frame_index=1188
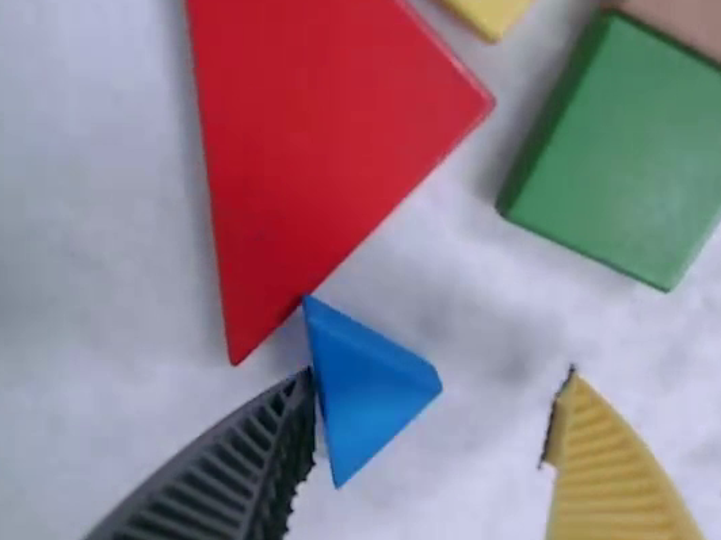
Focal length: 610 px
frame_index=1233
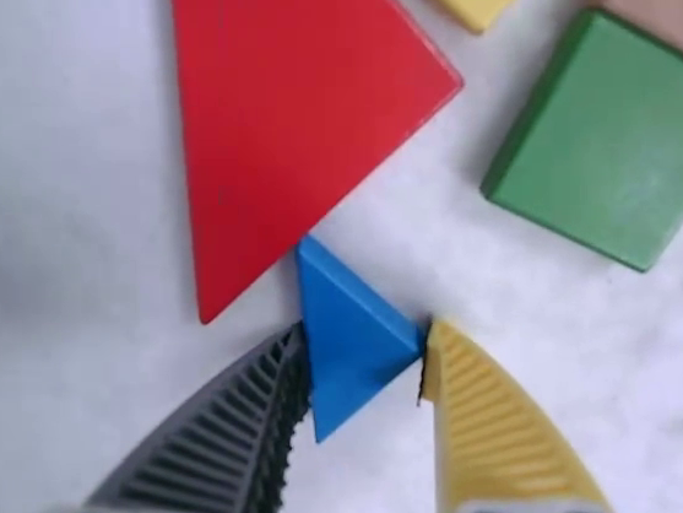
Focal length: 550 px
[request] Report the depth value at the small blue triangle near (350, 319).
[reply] I'd say 11.0 cm.
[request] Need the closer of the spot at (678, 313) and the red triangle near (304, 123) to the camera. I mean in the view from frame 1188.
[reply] Should be the red triangle near (304, 123).
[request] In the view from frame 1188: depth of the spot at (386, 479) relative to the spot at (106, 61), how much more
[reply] It's 3.2 cm deeper.
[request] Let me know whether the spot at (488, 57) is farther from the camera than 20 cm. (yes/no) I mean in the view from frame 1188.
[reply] no
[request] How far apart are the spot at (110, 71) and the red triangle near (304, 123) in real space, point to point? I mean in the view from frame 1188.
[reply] approx 3.7 cm
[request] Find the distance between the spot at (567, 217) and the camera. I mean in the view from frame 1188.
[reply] The depth is 10.6 cm.
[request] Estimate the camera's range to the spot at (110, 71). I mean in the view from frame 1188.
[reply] Roughly 10.8 cm.
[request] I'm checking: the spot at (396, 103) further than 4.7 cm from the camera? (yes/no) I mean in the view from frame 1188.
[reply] yes
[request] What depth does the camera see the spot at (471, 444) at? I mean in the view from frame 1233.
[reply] That's 8.9 cm.
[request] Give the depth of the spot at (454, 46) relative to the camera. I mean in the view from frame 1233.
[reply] Close to 9.9 cm.
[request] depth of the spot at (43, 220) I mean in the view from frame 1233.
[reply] Somewhere near 11.5 cm.
